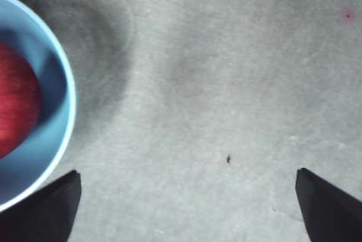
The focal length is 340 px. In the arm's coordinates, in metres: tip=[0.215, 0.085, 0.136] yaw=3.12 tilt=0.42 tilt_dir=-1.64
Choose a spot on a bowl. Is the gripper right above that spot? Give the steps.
Bowl: at (53, 137)
Going straight down, the gripper lands at: (184, 148)
Error right in the picture ~ -0.081 m
Error up in the picture ~ 0.009 m
Picture right, in the arm's axes = (cos(yaw), sin(yaw)) = (cos(3.12), sin(3.12)) = (-1.000, 0.022)
Picture up, in the arm's axes = (-sin(yaw), cos(yaw)) = (-0.022, -1.000)
Move = error right * picture right + error up * picture up = -0.081 * (-1.000, 0.022) + 0.009 * (-0.022, -1.000) = (0.081, -0.011) m
Target = tip + move = (0.215, 0.085) + (0.081, -0.011) = (0.296, 0.074) m
Length of the move = sqrt(0.081**2 + (-0.011)**2) = 0.082 m
Lined up (within 0.02 m)? 0.082 >= 0.02, so no
